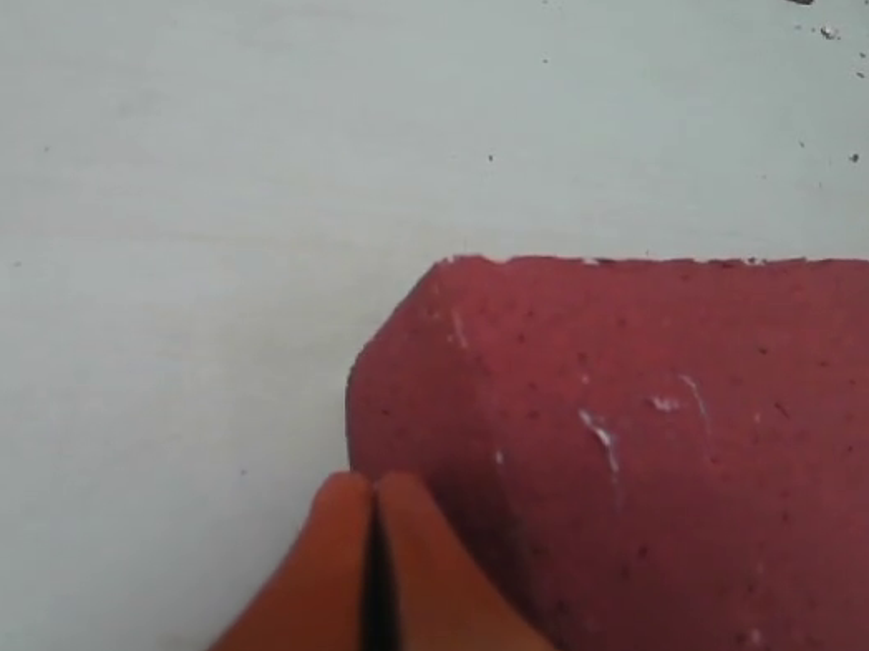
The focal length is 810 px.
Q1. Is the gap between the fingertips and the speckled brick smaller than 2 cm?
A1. no

